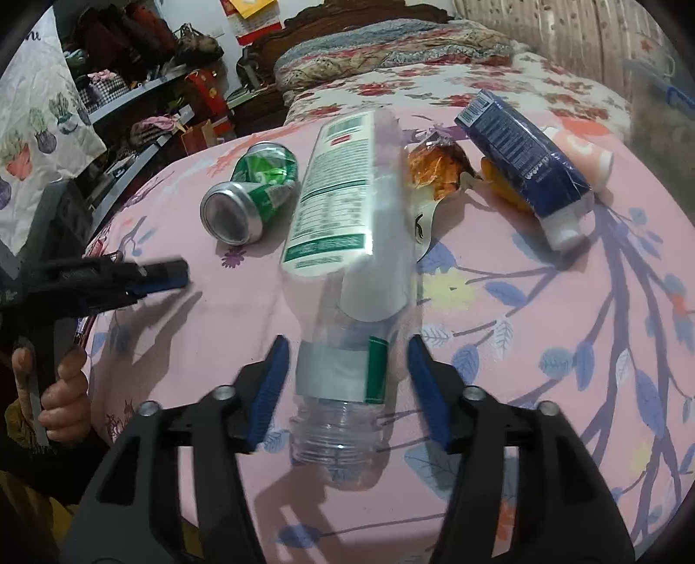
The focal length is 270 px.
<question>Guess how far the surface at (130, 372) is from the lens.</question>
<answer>171 millimetres</answer>
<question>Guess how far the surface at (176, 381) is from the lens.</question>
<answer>158 millimetres</answer>
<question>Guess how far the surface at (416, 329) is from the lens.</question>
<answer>147 millimetres</answer>
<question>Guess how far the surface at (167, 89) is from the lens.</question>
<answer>1216 millimetres</answer>
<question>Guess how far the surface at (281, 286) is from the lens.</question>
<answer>188 millimetres</answer>
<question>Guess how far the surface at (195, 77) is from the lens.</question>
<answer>1259 millimetres</answer>
